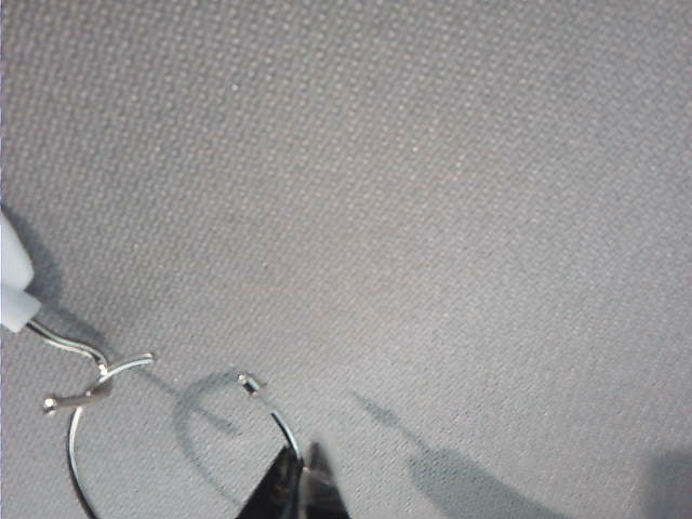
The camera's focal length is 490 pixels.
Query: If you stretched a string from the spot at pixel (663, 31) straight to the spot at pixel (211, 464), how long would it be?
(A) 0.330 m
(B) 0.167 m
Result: B
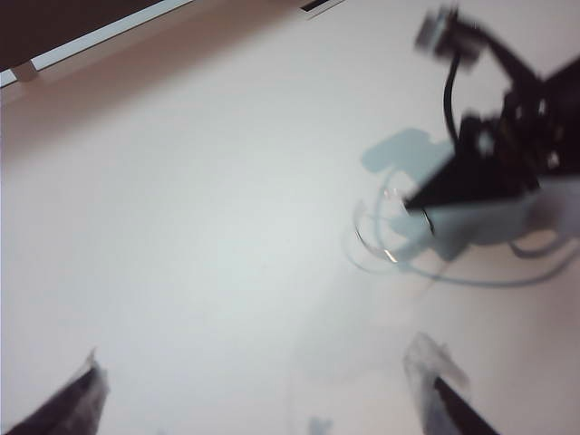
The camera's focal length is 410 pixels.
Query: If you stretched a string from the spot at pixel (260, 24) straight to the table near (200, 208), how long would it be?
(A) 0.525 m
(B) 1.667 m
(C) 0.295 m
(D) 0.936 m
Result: C
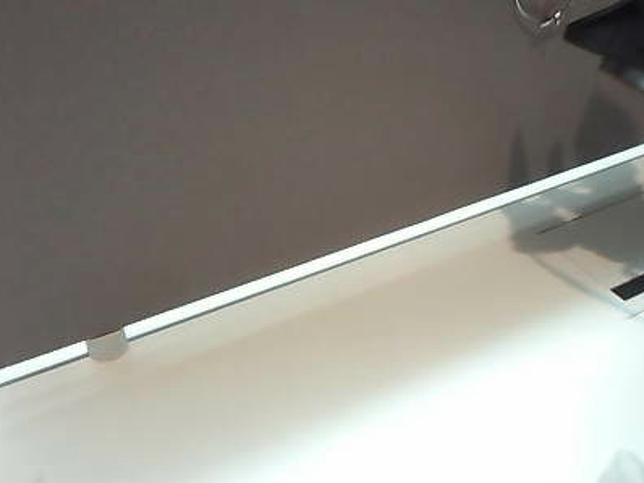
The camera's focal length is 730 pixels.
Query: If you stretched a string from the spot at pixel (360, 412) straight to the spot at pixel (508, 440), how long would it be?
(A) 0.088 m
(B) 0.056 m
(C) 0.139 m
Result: A
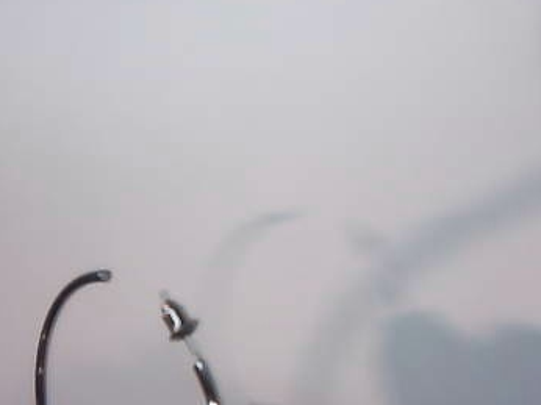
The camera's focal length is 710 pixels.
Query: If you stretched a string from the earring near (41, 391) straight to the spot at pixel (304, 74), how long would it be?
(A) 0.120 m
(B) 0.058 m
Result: A
